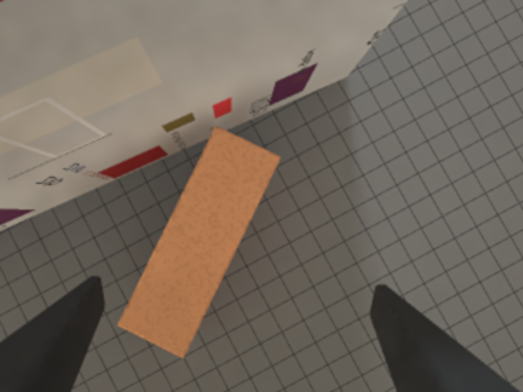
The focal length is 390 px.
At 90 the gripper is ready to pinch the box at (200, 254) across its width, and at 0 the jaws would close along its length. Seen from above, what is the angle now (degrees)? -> 65
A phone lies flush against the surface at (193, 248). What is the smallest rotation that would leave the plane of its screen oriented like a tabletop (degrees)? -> 0
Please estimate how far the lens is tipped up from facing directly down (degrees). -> 5
